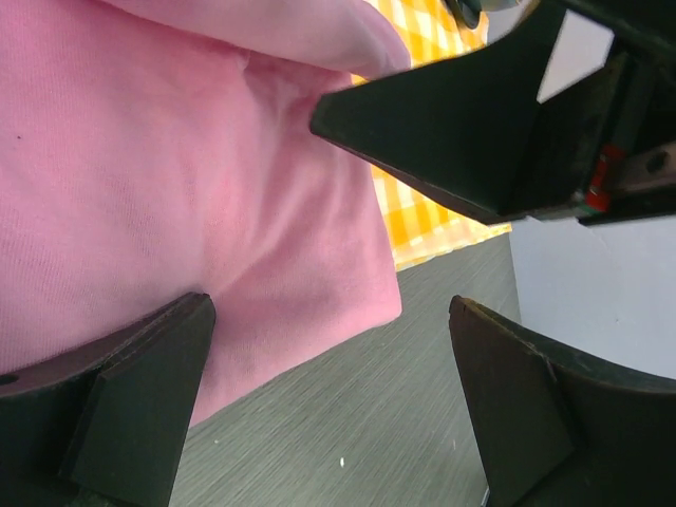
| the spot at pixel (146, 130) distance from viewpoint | 13 cm |
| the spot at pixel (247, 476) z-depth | 18 cm |
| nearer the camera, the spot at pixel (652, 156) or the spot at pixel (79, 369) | the spot at pixel (79, 369) |
